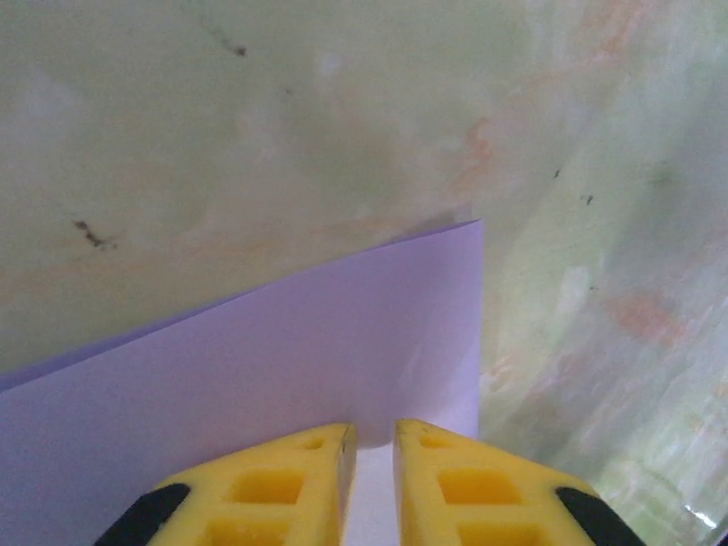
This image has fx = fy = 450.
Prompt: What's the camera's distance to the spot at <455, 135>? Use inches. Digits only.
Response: 3.2

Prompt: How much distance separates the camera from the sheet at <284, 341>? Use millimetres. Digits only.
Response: 76

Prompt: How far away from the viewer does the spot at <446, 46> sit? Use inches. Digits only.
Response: 3.0

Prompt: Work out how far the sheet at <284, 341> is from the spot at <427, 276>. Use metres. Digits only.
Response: 0.031

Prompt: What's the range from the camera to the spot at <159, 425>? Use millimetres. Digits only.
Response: 69

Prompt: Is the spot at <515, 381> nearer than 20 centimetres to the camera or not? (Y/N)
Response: Y

